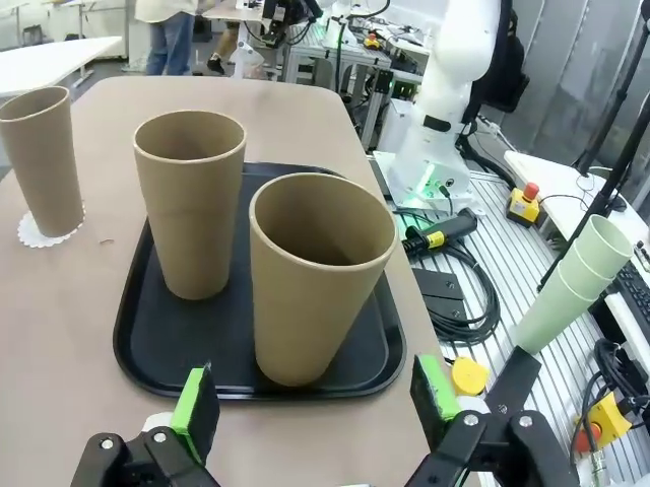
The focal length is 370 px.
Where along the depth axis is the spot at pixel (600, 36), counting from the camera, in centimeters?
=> 181.7
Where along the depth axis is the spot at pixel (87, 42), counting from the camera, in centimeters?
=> 99.0
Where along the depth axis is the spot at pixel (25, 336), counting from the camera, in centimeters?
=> 26.2
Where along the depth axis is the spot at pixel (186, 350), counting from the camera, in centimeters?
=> 29.8
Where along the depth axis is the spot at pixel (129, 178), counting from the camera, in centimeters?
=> 46.0
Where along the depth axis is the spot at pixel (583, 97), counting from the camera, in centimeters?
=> 215.2
